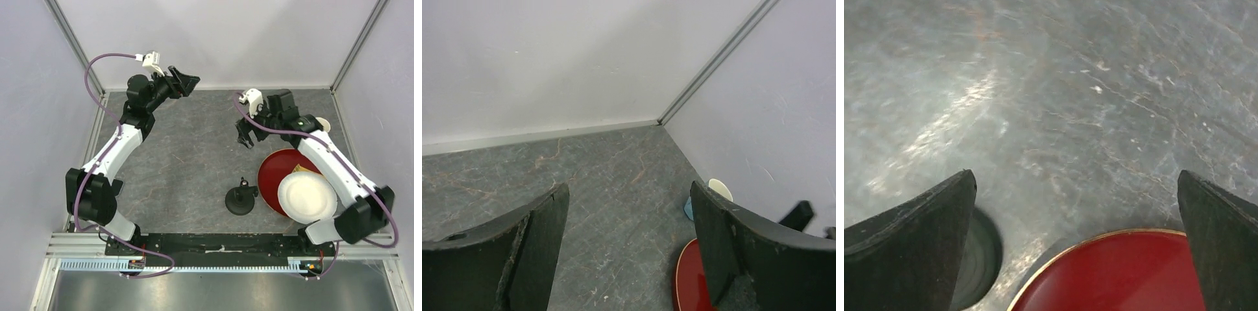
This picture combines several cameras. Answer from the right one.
Quick one: lateral offset from the jaws to the red plate near (1109,292)? In cm, please. No need to be exact.
Answer: Right: 3cm
